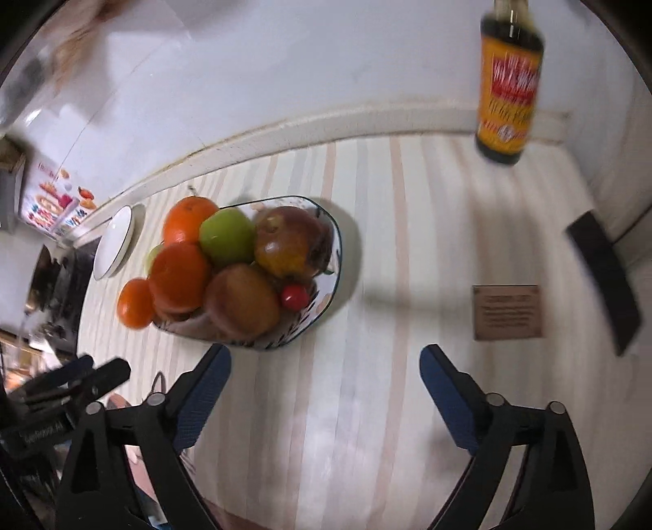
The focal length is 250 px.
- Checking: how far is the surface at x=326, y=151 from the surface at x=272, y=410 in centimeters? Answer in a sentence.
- It comes to 30.7 centimetres.
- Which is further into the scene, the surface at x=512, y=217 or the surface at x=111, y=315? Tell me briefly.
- Farther: the surface at x=111, y=315
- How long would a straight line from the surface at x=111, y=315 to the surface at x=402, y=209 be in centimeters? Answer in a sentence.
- I get 51.4 centimetres.
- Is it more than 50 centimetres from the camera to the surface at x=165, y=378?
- no
